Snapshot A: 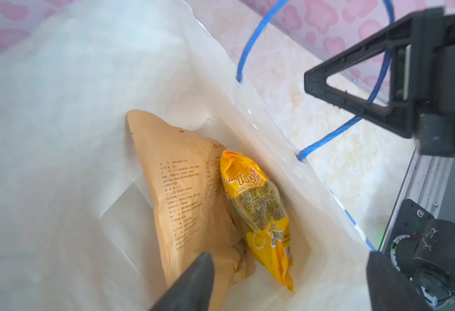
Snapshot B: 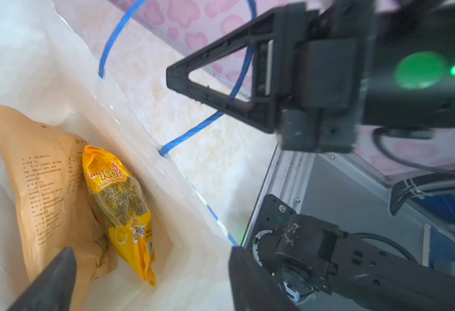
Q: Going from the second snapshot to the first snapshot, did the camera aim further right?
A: no
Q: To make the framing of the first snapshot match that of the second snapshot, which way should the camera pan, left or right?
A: right
